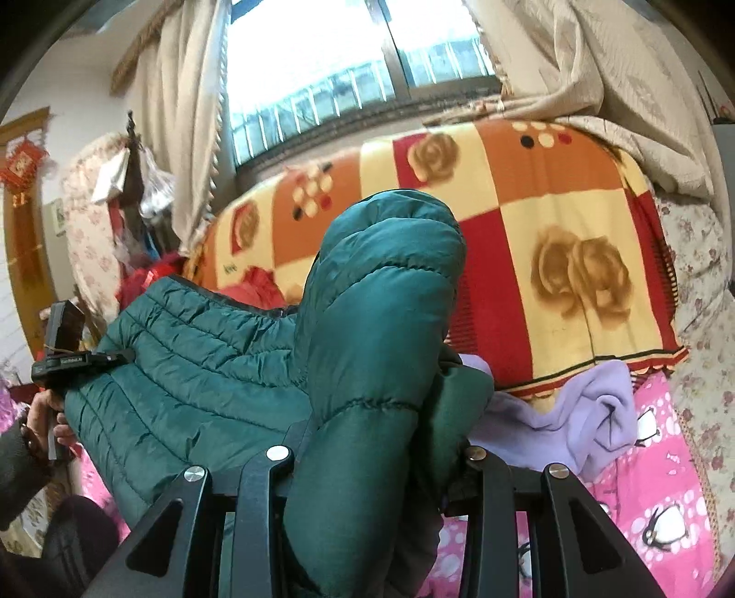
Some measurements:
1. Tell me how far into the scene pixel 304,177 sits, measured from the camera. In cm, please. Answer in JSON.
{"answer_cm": 61.2}
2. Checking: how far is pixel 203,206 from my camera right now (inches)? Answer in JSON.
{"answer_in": 32.3}
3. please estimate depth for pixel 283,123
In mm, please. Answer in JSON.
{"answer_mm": 1080}
